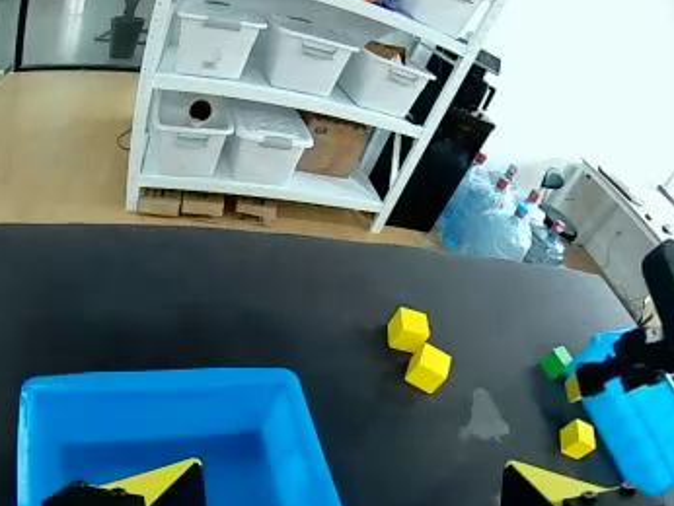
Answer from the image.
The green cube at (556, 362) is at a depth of 45 cm.
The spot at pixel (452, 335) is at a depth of 45 cm.
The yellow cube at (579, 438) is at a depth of 35 cm.
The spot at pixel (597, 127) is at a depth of 245 cm.
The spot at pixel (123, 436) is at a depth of 22 cm.
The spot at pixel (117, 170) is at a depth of 165 cm.
